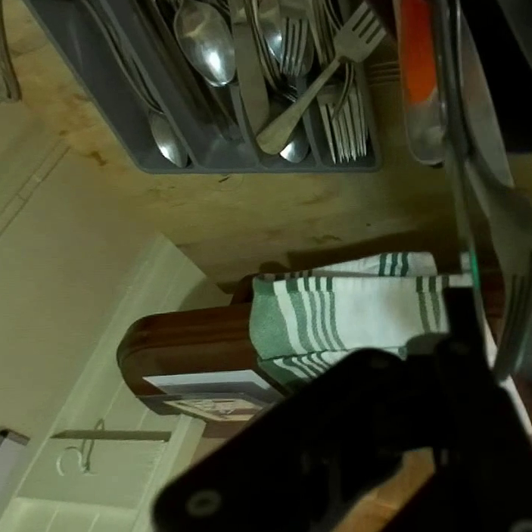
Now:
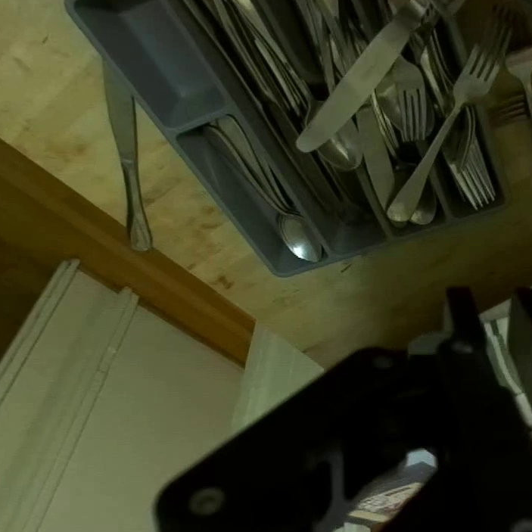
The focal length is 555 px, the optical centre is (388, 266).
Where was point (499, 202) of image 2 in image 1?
[368, 162]
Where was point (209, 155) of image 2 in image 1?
[75, 24]
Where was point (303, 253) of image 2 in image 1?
[169, 155]
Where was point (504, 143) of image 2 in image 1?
[392, 103]
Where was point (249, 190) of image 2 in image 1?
[121, 73]
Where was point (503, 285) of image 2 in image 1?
[377, 239]
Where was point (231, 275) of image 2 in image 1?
[104, 153]
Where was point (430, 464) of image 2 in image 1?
[258, 386]
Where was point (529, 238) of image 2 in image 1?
[408, 203]
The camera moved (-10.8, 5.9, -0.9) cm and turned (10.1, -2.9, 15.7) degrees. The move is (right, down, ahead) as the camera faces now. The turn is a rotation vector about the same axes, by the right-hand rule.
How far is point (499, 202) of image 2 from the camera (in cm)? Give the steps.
Match in image 1: (368, 162)
Lens distortion: small
Without the rotation = (368, 162) rotated by (-10.1, 2.9, -15.7) degrees = (382, 265)
Disparity in x = 382 - 499 = -117 px
Pixels from centre = 382 - 388 = -6 px
Depth = (focal length * move right - pixels from centre * move ahead) / disparity = (555 * (-10.8) - (-6) * (-0.9)) / (-117) = (-5994 - 5.4) / (-117) = -5999.4 / (-117) = 51.3 cm
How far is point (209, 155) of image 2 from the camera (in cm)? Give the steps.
Match in image 1: (75, 24)
Lens distortion: small
Without the rotation = (75, 24) rotated by (-10.1, 2.9, -15.7) degrees = (87, 218)
Disparity in x = 87 - 209 = -122 px
Pixels from centre = 87 - 388 = -301 px
Depth = (focal length * move right - pixels from centre * move ahead) / disparity = (555 * (-10.8) - (-301) * (-0.9)) / (-122) = (-5994 - 270.9) / (-122) = -6264.9 / (-122) = 51.4 cm
